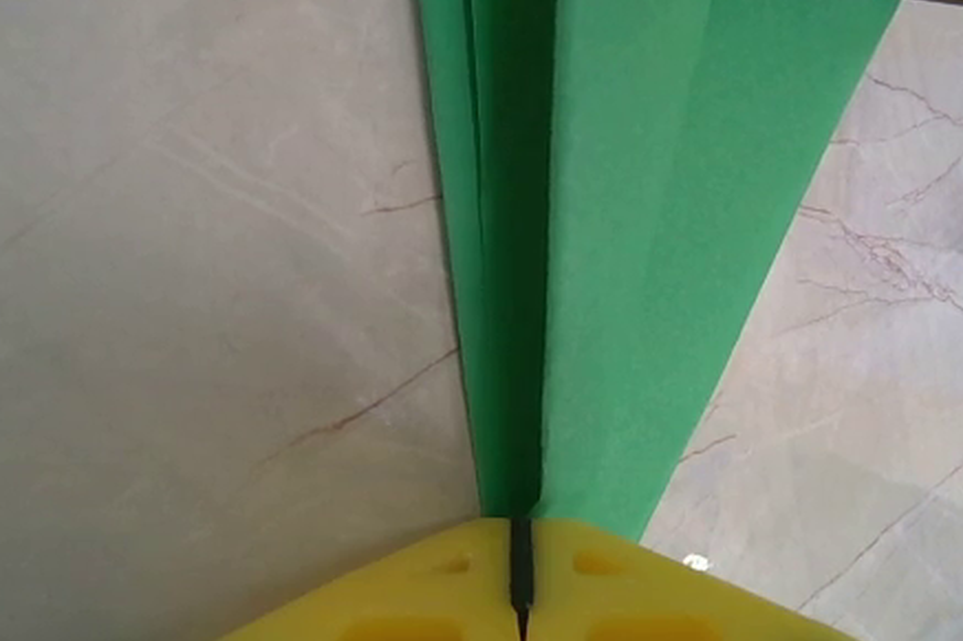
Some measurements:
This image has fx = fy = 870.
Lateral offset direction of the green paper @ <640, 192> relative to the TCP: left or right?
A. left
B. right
B
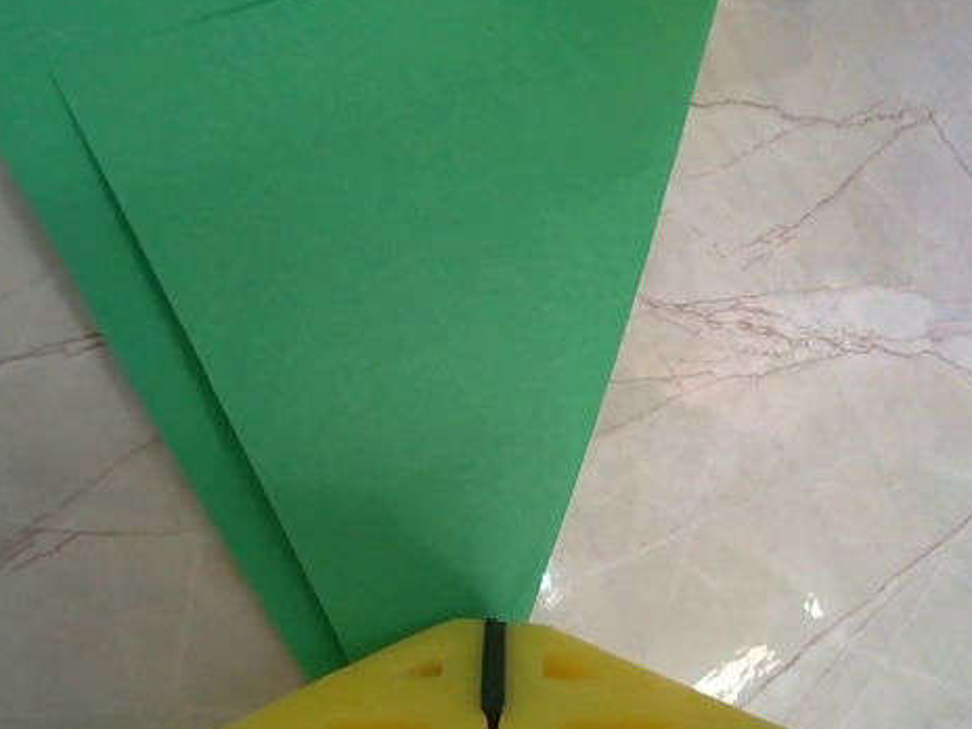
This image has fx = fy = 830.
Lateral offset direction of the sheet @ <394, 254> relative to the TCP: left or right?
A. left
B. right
A
